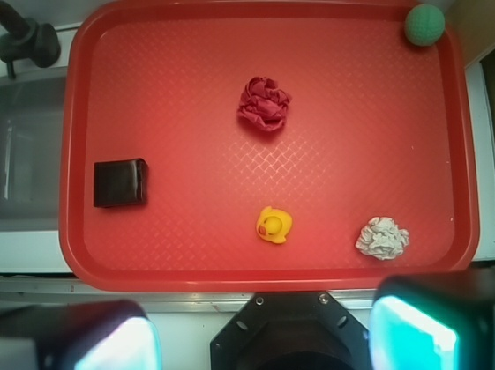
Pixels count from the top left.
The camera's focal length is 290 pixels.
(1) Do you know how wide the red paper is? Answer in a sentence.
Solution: It measures about 0.050 meters.
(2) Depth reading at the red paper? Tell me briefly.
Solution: Estimated at 0.279 meters.
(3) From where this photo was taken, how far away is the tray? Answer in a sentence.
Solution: Its depth is about 0.286 meters.
